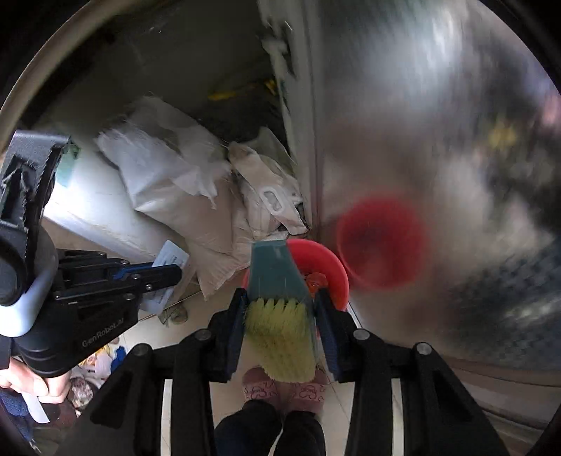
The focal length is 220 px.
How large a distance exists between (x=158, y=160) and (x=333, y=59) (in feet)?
0.977

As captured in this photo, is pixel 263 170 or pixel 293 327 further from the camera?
pixel 263 170

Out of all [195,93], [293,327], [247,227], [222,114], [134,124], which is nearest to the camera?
[293,327]

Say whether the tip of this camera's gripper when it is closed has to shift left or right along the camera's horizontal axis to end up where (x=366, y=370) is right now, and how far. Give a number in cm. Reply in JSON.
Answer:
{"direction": "right", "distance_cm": 2.5}

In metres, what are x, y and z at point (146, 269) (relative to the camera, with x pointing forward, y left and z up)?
(0.137, 0.102, -0.023)

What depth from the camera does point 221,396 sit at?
57.4 cm

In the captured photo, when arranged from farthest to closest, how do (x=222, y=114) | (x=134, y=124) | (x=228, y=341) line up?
(x=222, y=114) > (x=134, y=124) > (x=228, y=341)

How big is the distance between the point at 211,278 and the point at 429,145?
1.889ft

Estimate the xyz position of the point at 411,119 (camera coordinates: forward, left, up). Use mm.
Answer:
(86, -69, 64)

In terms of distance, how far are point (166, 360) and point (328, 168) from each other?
0.821ft

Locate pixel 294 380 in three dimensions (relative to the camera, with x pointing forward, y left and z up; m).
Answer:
(0.115, -0.007, -0.090)

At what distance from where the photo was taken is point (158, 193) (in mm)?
328

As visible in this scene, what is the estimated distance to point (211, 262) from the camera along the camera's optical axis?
0.569 m

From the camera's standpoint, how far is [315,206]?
40.2 cm

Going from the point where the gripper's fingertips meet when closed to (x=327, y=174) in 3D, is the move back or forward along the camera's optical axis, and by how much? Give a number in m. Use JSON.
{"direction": "forward", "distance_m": 0.137}

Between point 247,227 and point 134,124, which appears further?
point 247,227

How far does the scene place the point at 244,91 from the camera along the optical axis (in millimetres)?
321

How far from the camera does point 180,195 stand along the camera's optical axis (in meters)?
0.354

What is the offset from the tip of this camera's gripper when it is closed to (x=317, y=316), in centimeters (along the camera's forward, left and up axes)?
(-2.4, -1.7, -0.4)

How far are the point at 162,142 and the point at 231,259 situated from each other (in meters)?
0.366

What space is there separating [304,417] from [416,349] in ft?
1.976

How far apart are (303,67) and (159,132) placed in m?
0.270

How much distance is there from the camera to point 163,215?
376 mm

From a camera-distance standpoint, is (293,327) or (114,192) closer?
(293,327)

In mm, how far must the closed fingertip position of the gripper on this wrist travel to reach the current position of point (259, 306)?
29

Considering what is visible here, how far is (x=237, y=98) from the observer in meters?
0.331

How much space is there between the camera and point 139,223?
37.6cm
